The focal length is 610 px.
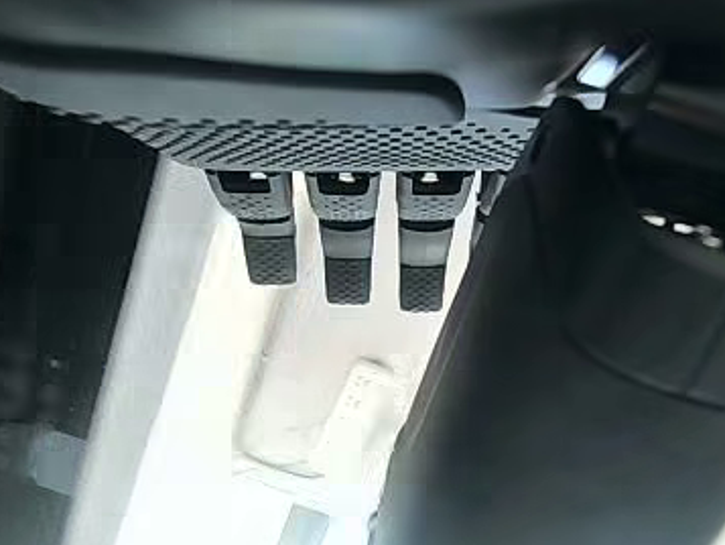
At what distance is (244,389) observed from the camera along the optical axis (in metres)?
0.825

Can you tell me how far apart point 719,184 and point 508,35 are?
0.022m

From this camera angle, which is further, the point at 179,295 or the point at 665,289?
the point at 179,295

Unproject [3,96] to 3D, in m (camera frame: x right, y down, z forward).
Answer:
(-0.217, -0.106, 0.384)

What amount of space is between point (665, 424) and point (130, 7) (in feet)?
0.191

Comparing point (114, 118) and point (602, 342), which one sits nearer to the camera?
point (602, 342)

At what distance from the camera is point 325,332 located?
92.0 cm

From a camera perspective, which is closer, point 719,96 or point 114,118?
point 719,96

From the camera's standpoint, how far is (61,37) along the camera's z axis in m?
0.056

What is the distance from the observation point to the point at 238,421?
95.3 centimetres

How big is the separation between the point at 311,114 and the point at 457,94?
1.7 centimetres

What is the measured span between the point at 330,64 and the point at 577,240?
28mm

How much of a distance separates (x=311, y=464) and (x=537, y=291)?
3.312 feet

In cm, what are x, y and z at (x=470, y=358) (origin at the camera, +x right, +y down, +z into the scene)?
(1.1, 0.9, 6.1)

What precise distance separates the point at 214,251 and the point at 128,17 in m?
0.331

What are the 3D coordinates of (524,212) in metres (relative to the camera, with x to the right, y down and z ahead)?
(0.015, -0.006, 0.058)

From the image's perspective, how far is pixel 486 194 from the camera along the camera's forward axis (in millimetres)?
157

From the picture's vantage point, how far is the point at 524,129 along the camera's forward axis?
86 millimetres

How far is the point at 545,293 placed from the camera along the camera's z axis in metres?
0.055

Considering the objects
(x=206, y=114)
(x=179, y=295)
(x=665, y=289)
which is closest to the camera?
(x=665, y=289)

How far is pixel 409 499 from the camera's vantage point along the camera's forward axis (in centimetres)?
6.8

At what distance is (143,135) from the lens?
0.093m

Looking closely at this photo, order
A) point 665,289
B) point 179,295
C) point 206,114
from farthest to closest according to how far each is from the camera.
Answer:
1. point 179,295
2. point 206,114
3. point 665,289
